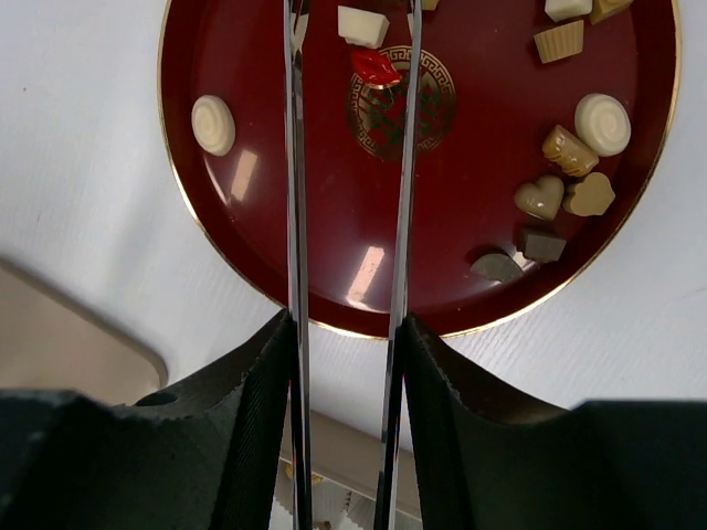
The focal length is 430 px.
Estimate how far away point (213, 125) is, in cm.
27.8
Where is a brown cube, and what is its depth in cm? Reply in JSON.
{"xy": [541, 247], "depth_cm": 26.2}
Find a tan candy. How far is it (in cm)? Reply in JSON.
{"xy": [563, 148], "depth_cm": 24.8}
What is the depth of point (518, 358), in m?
0.303
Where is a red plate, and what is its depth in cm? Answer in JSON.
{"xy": [492, 104], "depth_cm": 26.5}
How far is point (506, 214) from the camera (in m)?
0.278
